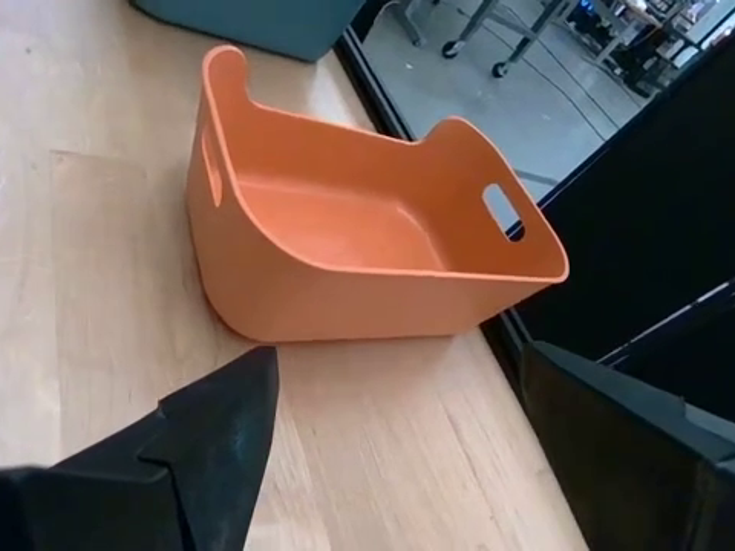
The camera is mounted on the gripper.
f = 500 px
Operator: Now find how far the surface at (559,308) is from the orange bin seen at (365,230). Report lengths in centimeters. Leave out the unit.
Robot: 116
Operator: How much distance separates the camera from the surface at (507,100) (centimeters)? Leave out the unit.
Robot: 360
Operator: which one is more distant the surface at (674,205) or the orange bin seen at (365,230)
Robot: surface at (674,205)
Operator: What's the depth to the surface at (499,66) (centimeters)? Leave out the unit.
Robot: 380
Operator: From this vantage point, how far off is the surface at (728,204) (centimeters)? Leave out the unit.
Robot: 106
